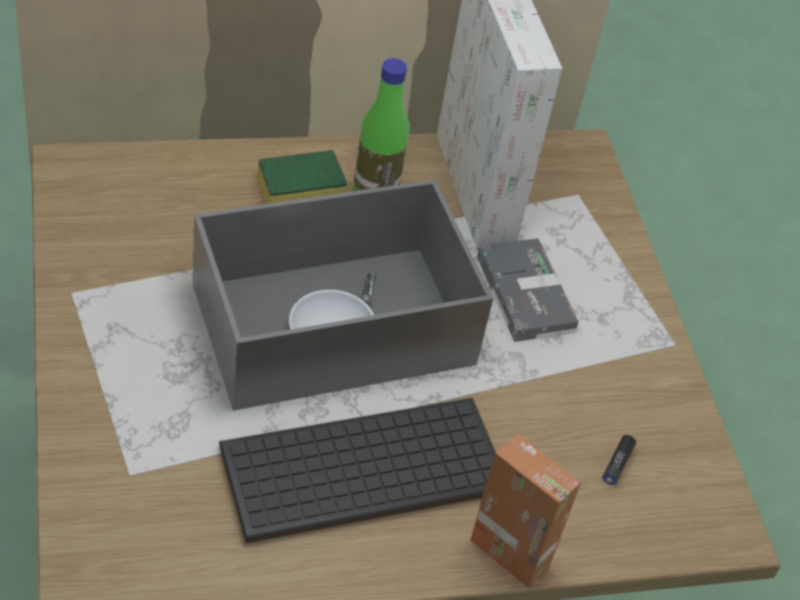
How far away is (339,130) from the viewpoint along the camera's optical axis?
213.8cm

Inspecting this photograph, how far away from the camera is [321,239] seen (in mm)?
1769

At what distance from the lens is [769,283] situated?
111.19 inches

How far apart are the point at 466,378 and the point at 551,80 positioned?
0.363m

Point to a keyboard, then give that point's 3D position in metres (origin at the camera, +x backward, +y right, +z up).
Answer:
[357, 468], at (-1.587, -0.047, -0.185)

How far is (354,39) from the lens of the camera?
6.611ft

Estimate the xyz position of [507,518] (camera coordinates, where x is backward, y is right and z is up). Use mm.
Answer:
(-1491, 111, -226)

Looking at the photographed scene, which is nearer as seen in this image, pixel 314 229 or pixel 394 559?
pixel 394 559

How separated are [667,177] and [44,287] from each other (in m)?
1.621

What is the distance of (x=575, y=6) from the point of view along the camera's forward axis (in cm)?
204.1

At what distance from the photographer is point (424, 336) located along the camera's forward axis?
165.4 cm

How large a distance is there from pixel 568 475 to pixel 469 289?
1.083ft

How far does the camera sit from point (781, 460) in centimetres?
253.0

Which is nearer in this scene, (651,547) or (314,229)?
(651,547)

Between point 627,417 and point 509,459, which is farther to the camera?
point 627,417

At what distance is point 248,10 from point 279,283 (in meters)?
0.411

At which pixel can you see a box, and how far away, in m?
(497,113), 1.730 m

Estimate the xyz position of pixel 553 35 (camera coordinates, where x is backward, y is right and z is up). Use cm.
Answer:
(-207.4, 22.1, 38.0)

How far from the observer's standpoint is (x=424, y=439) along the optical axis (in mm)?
1625
